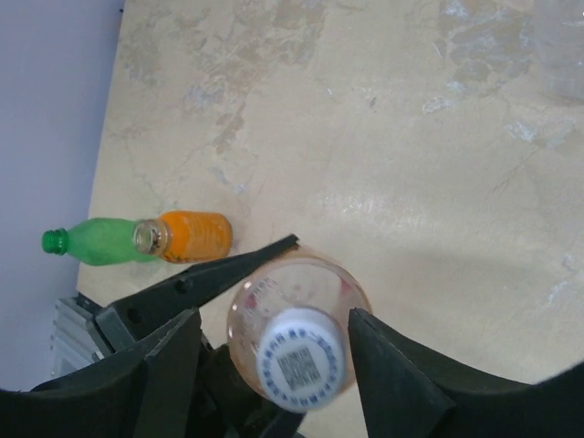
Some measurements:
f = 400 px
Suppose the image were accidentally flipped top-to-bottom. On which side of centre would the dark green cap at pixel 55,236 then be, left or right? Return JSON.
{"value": "left"}
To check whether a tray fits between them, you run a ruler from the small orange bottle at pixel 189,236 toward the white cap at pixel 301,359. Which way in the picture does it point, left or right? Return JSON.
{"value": "right"}
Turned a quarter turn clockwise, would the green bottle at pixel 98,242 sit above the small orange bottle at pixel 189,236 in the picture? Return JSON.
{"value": "yes"}
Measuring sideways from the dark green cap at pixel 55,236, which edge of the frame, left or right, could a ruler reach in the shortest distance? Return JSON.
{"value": "left"}
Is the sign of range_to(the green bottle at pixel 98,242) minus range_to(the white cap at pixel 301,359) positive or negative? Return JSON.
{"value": "positive"}
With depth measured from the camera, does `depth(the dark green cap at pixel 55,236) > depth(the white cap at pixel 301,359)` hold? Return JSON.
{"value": "yes"}
